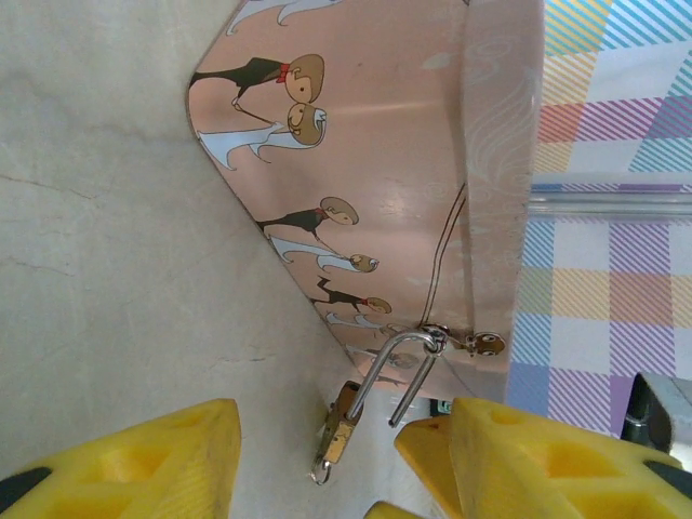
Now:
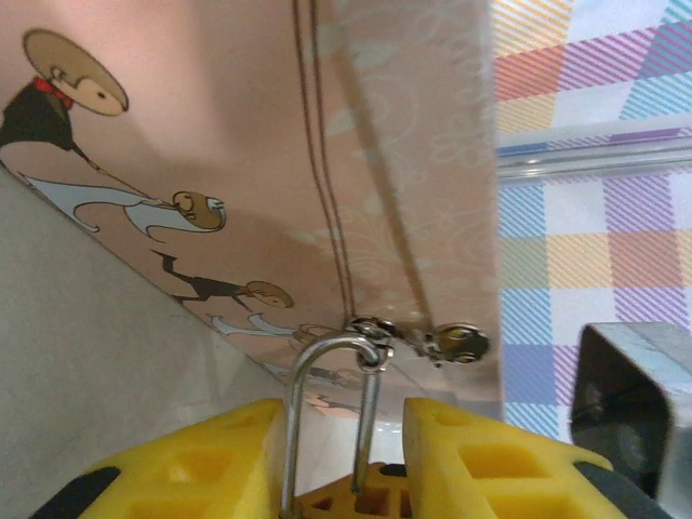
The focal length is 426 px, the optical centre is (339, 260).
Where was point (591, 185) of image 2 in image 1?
[599, 227]
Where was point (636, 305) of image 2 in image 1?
[629, 339]
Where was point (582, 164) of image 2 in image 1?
[592, 207]
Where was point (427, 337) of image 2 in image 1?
moved
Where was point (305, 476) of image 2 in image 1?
[358, 406]
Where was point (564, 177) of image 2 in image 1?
[575, 217]
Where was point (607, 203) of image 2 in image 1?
[611, 245]
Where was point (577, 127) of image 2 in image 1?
[590, 173]
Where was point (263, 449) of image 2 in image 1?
on the gripper
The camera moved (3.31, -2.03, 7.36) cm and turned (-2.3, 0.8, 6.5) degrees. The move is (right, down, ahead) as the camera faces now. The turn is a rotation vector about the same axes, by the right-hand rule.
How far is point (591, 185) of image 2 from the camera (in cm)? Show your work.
Match in image 1: (599, 227)
Lens distortion: small
Corrected for the turn = (599, 227) rotated by (2.3, -0.8, -6.5) degrees = (586, 181)
Parallax in x = 586 - 591 = -5 px, too small to triangulate
Depth ≈ 68.2 cm
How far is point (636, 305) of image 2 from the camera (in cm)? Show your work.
Match in image 1: (629, 339)
Lens distortion: small
Corrected for the turn = (629, 339) rotated by (2.3, -0.8, -6.5) degrees = (625, 288)
Parallax in y = 288 - 305 = -17 px
Pixels from centre = 288 - 260 = 28 px
Depth = (focal length * move down - pixels from centre * move ahead) / parallax = (426 * (-2.03) - 28 * 7.36) / (-17) = (-864.78 - 206.08) / (-17) = -1070.86 / (-17) = 63.0 cm
